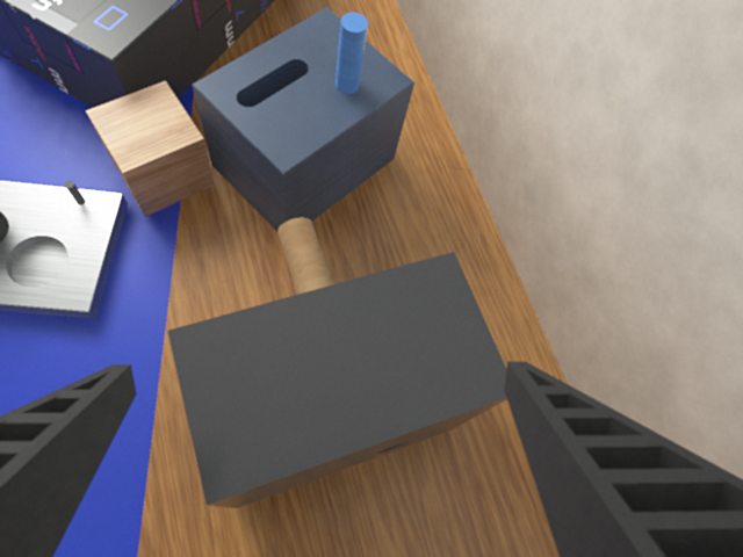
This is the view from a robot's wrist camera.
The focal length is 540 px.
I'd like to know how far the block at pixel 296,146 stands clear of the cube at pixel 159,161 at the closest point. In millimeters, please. 5 millimeters.
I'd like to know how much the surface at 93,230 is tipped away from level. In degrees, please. 0°.
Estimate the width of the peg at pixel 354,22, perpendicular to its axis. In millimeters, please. 14 millimeters.
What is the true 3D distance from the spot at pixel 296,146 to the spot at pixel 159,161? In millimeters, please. 84 millimeters.
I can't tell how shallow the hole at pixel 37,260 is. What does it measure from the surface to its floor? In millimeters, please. 7 millimeters.
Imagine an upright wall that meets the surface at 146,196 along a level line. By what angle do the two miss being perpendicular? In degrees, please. 90°.
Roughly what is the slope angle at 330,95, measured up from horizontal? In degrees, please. 0°.
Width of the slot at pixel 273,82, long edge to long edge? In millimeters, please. 13 millimeters.
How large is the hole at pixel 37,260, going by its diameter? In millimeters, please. 33 millimeters.
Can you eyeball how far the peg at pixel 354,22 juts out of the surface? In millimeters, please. 43 millimeters.
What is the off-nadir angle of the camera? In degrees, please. 25°.
